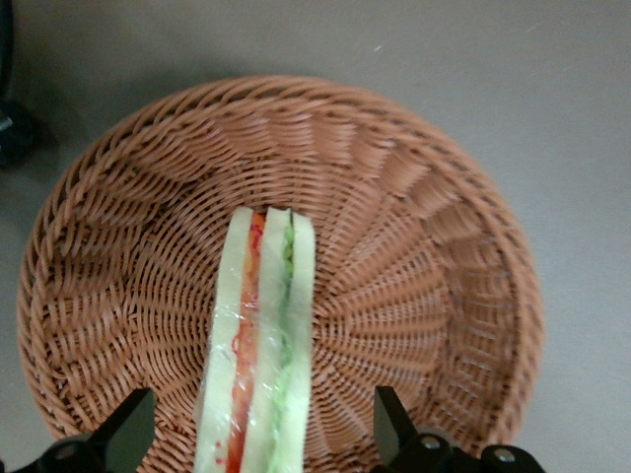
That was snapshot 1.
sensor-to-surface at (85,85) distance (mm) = 233
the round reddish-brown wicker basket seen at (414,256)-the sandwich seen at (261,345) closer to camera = sandwich
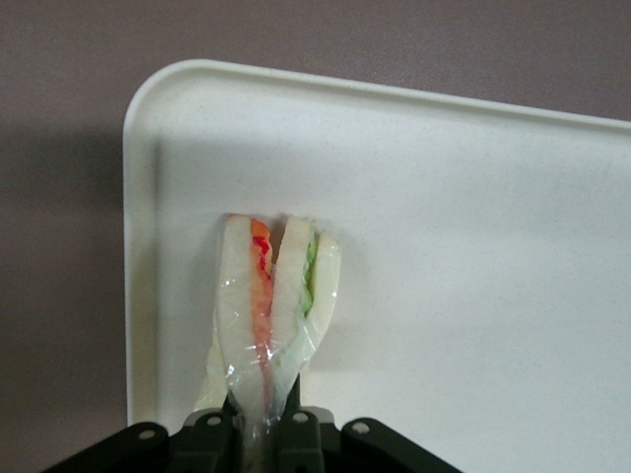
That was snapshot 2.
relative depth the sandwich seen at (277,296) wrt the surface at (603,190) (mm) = -48
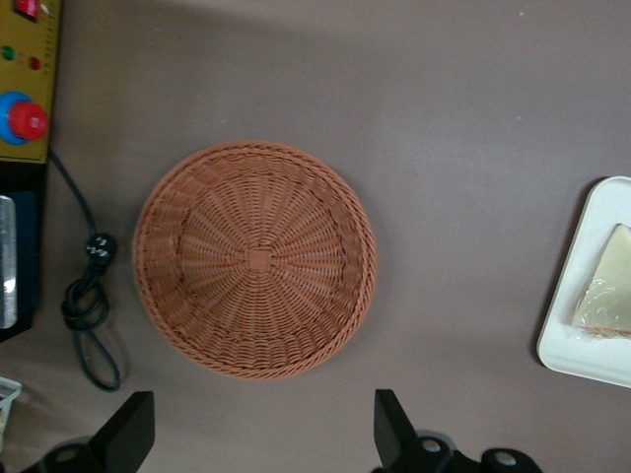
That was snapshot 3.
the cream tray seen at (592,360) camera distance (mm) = 511
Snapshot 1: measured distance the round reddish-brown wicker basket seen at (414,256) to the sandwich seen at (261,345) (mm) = 113
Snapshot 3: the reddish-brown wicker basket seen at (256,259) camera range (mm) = 495
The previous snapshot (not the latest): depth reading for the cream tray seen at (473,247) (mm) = 201
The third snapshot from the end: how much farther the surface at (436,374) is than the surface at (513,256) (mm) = 58
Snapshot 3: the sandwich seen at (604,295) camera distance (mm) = 497
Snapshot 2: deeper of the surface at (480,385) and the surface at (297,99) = surface at (480,385)
